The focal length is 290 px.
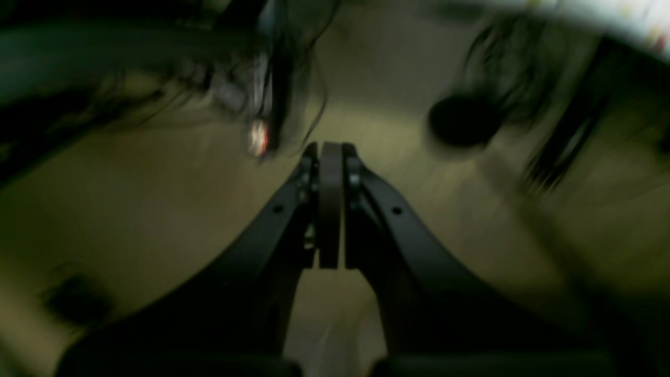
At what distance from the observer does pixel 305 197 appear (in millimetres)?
90

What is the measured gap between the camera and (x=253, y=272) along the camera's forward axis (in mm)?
62

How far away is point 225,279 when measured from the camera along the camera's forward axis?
0.196ft

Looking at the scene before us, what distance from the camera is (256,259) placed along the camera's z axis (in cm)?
6.6

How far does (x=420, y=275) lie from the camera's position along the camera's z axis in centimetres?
6.1

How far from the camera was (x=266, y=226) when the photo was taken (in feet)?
0.250

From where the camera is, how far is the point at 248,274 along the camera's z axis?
0.061 meters

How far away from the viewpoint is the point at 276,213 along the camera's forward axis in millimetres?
81

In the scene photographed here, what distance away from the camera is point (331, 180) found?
0.091 meters
